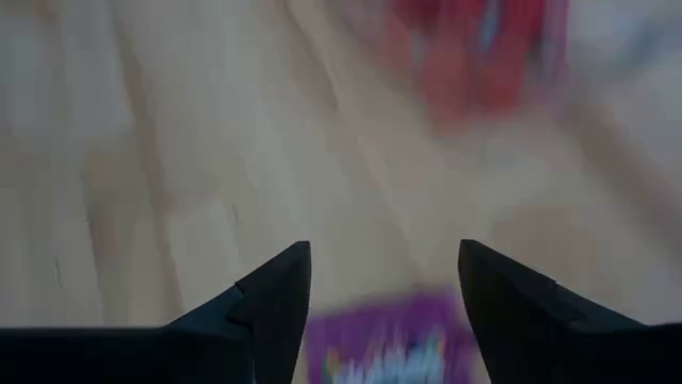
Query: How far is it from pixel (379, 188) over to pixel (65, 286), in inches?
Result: ~8.4 inches
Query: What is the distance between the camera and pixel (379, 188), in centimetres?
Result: ~21.3 centimetres
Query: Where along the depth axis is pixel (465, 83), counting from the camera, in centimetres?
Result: ~21.5 centimetres
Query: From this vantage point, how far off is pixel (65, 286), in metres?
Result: ~0.223 metres
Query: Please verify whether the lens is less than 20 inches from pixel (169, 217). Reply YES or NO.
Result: YES
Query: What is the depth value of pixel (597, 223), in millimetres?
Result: ~189 millimetres
